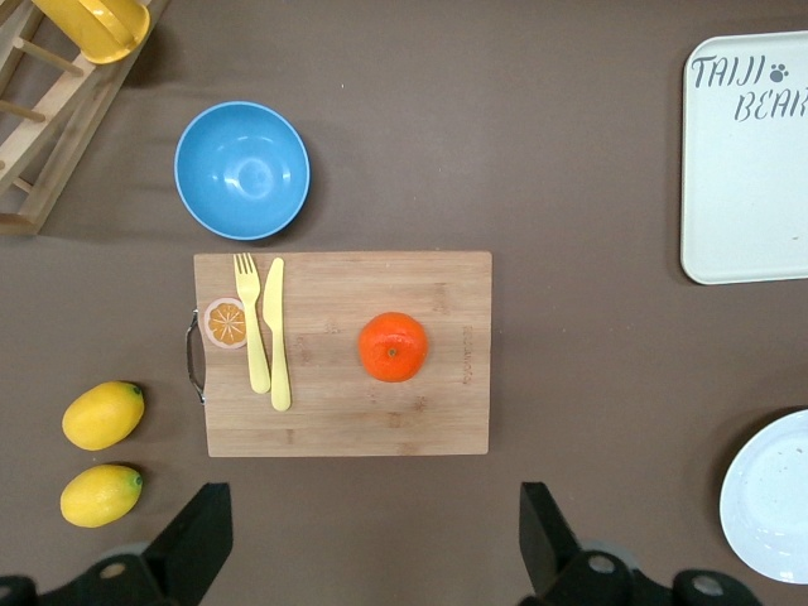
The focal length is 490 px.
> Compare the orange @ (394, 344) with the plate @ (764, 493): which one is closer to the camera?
It's the orange.
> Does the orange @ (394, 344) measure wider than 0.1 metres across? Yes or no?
No.
